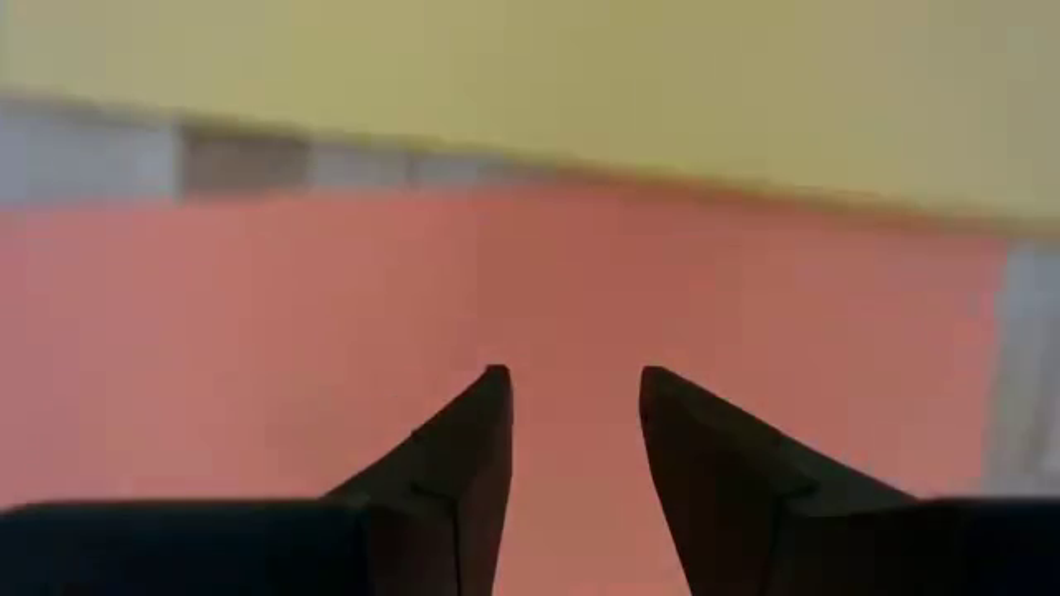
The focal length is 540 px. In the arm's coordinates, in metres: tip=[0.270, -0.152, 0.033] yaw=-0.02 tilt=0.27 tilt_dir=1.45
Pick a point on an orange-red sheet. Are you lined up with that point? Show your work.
Orange-red sheet: at (496, 317)
Going straight down, the gripper lands at: (569, 366)
Error right in the picture ≈ -0.019 m
Error up in the picture ≈ 0.014 m
Picture right, in the arm's axes = (cos(yaw), sin(yaw)) = (cos(-0.02), sin(-0.02)) = (1.000, -0.020)
Picture up, in the arm's axes = (-sin(yaw), cos(yaw)) = (0.020, 1.000)
Move = error right × picture right + error up × picture up = -0.019 × (1.000, -0.020) + 0.014 × (0.020, 1.000) = (-0.019, 0.014) m
Goal = tip + move = (0.270, -0.152) + (-0.019, 0.014) = (0.251, -0.138) m
Distance to move = √((-0.019)² + 0.014²) = 0.024 m
Lined up (within 0.02 m)? 0.024 ≥ 0.02, so no
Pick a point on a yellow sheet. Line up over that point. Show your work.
Yellow sheet: at (549, 81)
Going straight down, the gripper lands at: (569, 366)
Error right in the picture ≈ -0.006 m
Error up in the picture ≈ 0.071 m
Picture right, in the arm's axes = (cos(yaw), sin(yaw)) = (cos(-0.02), sin(-0.02)) = (1.000, -0.020)
Picture up, in the arm's axes = (-sin(yaw), cos(yaw)) = (0.020, 1.000)
Move = error right × picture right + error up × picture up = -0.006 × (1.000, -0.020) + 0.071 × (0.020, 1.000) = (-0.005, 0.071) m
Goal = tip + move = (0.270, -0.152) + (-0.005, 0.071) = (0.265, -0.081) m
Distance to move = √((-0.005)² + 0.071²) = 0.071 m
Lined up to begin with (within 0.02 m)? 0.071 ≥ 0.02, so no
